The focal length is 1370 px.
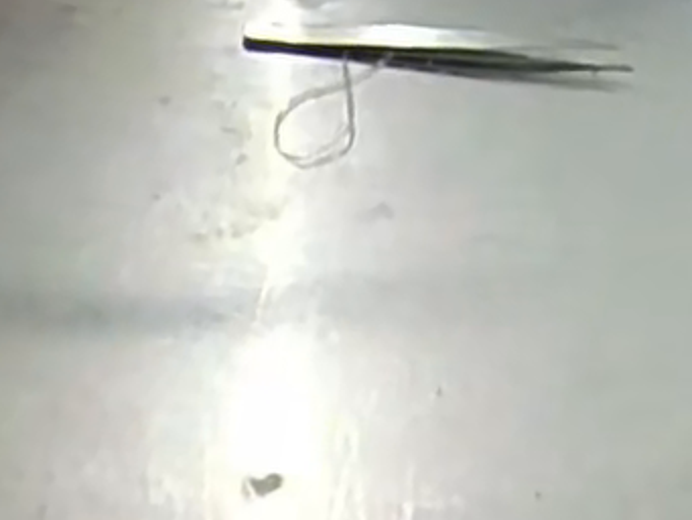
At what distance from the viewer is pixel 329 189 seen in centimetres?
42.5

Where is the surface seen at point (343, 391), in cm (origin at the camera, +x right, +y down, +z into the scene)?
(-0.1, 3.6, 38.3)

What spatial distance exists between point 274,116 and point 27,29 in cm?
9.1

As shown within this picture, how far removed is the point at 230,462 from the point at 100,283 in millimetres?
69

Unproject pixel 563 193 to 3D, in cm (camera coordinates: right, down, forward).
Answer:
(6.8, -2.1, 43.0)

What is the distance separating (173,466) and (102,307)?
55 millimetres

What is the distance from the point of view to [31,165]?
1.387 ft

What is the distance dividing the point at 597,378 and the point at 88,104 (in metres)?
0.183

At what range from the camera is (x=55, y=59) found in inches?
17.81

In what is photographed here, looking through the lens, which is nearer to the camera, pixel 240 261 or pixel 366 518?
pixel 366 518

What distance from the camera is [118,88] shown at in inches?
17.49

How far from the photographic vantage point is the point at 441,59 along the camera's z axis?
18.02 inches

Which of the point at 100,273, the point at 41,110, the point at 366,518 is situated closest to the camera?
the point at 366,518

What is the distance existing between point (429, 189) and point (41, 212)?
4.67 inches

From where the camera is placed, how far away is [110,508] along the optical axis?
1.163ft

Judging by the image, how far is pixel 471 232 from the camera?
0.419m

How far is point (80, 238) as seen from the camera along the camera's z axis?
0.406m

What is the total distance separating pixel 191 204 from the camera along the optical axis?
1.358 feet

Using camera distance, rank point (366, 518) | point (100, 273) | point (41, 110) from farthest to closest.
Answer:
point (41, 110) → point (100, 273) → point (366, 518)

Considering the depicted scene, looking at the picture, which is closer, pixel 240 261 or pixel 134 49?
pixel 240 261

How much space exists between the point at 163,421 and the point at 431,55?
162 millimetres

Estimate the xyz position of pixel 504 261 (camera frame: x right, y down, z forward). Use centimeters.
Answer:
(4.8, 0.0, 41.3)

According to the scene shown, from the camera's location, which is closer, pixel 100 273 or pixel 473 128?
pixel 100 273
